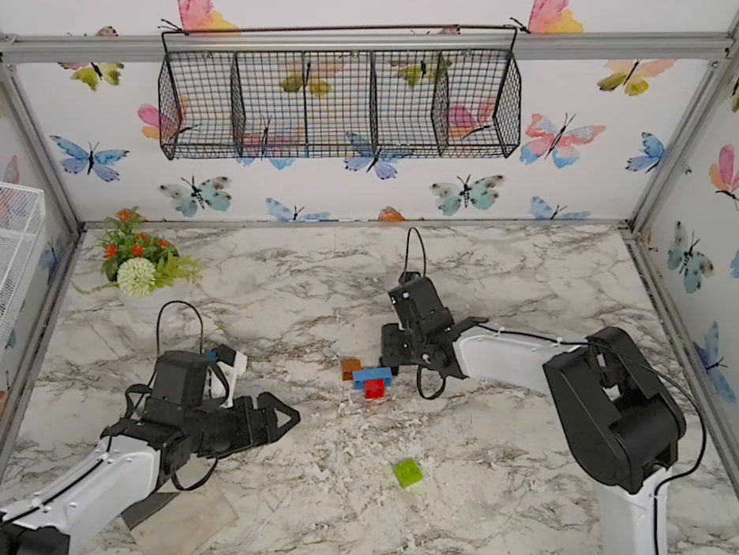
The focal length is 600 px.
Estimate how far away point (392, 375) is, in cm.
98.8
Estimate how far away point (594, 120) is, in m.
1.08
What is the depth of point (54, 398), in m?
0.98
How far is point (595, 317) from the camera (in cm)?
108.8
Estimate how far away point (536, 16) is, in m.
0.94
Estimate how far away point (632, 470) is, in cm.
54.2
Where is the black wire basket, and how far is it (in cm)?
(255, 91), 99.9 cm
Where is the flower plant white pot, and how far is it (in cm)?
(148, 271), 94.0 cm
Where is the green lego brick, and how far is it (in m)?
(408, 473), 0.891 m
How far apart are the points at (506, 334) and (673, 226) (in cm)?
68.8
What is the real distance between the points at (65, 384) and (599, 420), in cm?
83.0
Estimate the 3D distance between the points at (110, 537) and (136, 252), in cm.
43.4
